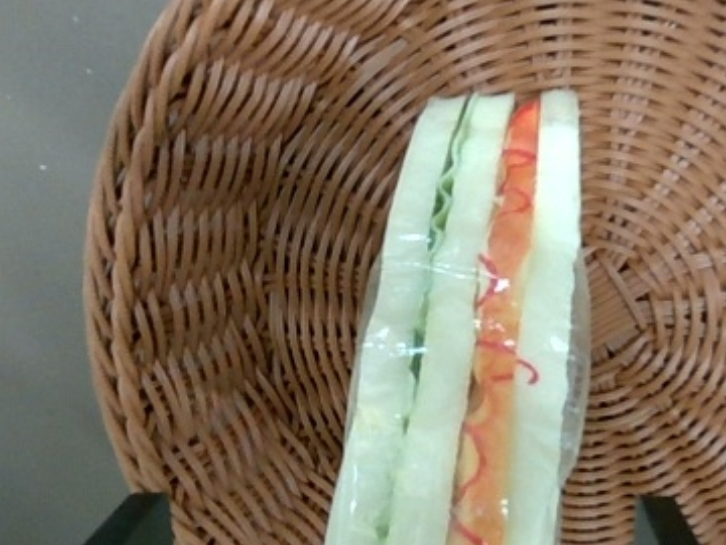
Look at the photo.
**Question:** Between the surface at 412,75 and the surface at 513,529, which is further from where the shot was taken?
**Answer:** The surface at 412,75.

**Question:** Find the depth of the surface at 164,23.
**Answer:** ~21.6 cm.

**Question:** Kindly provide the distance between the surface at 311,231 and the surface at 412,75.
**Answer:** ~6.1 cm.

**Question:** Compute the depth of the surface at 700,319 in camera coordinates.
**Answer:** ~24.4 cm.

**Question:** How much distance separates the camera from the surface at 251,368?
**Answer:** ~27.7 cm.

